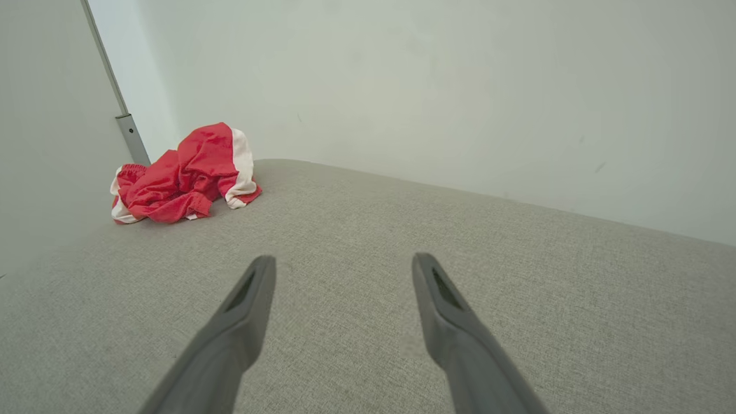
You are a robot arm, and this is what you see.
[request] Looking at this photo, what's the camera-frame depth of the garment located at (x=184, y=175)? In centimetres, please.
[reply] It's roughly 43.2 cm from the lens.
